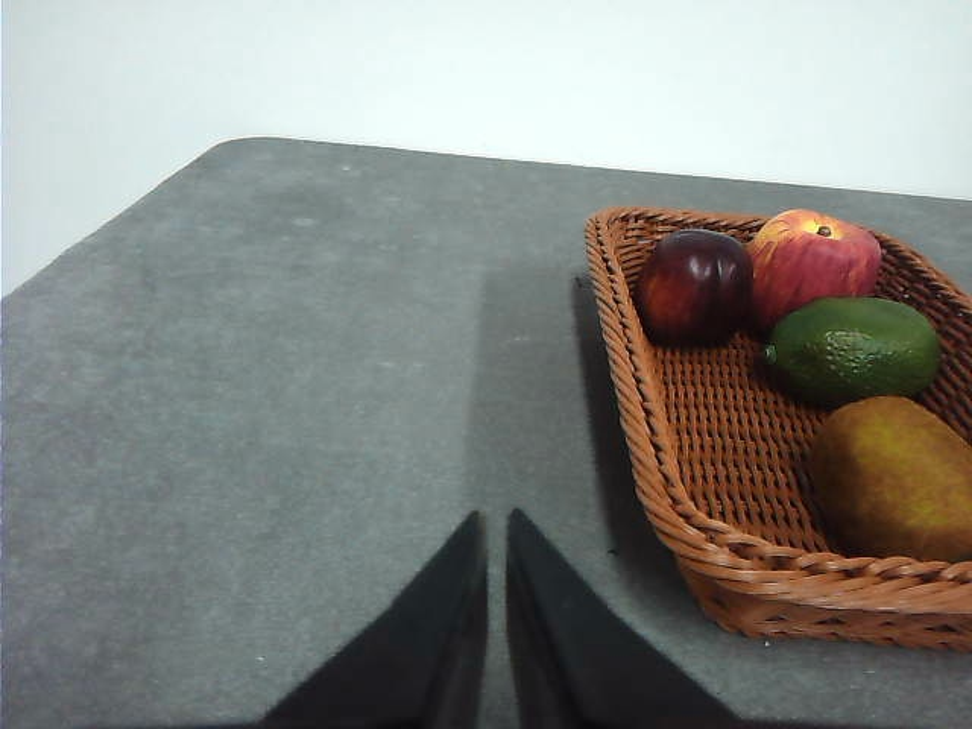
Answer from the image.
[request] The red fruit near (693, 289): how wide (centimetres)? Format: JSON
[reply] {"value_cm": 6.0}
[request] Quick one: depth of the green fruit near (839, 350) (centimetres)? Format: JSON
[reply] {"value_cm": 32.6}
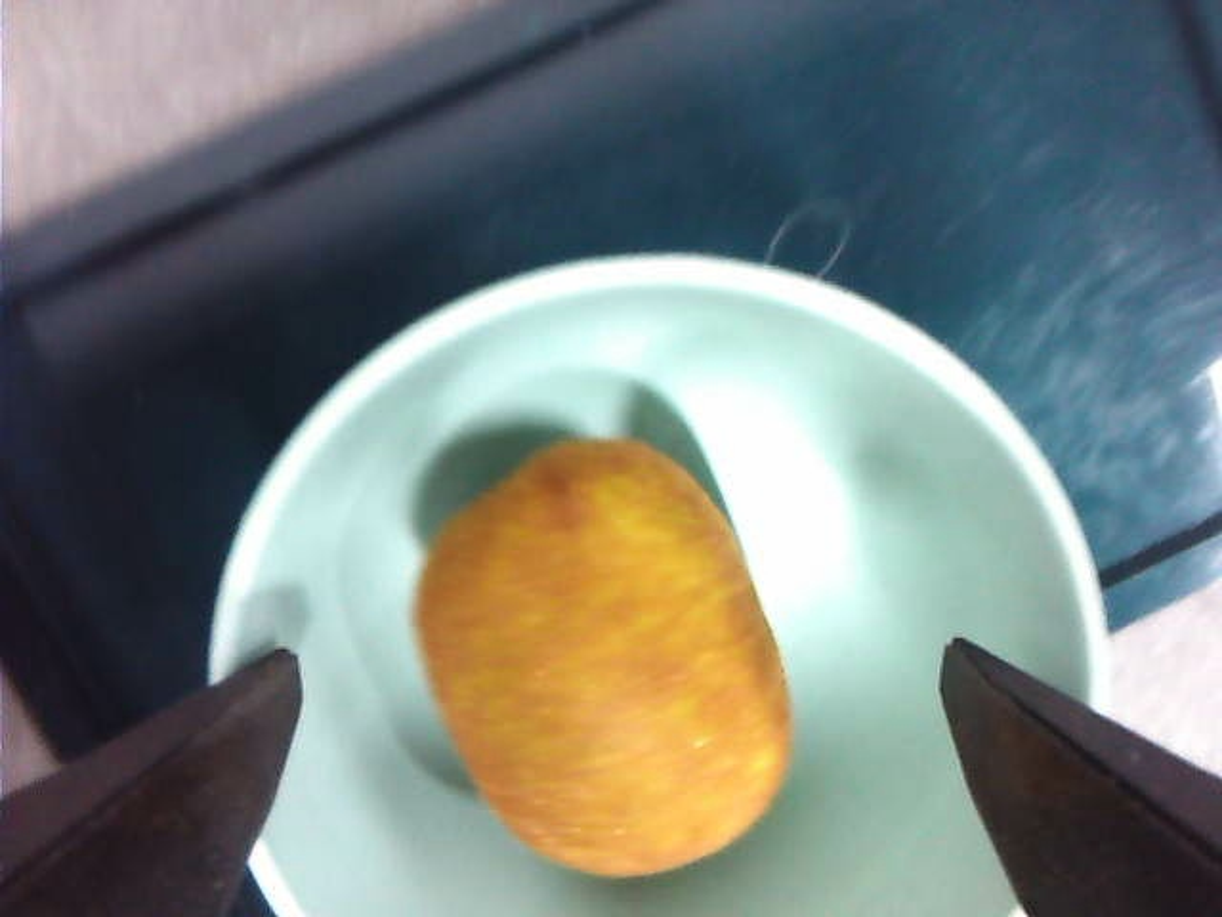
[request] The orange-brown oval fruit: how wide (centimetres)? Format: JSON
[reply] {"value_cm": 5.5}
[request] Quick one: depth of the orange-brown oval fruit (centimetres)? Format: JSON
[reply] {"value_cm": 13.1}
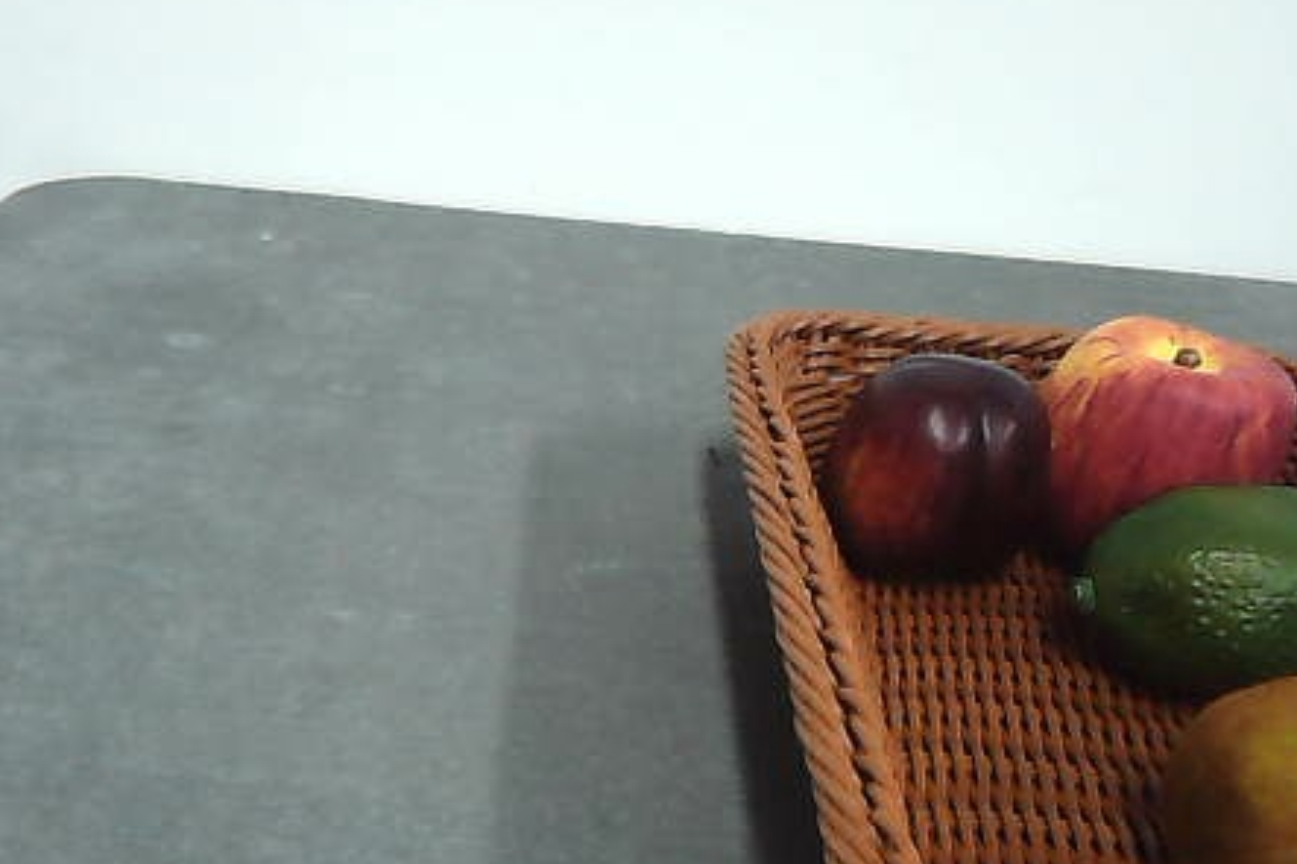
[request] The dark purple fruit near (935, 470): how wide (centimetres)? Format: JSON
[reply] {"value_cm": 6.1}
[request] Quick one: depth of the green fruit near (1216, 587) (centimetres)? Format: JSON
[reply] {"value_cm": 32.6}
